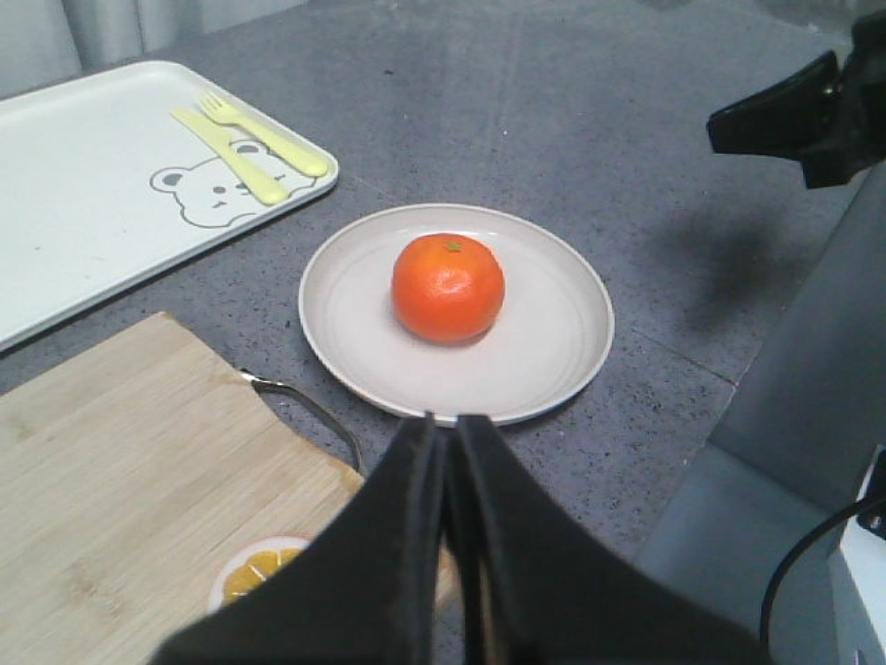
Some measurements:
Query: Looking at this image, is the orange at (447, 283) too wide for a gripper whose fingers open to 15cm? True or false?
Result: false
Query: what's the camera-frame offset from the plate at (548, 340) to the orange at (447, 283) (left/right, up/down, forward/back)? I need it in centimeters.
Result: 6.6cm left, then 3.6cm up, then 4.3cm back
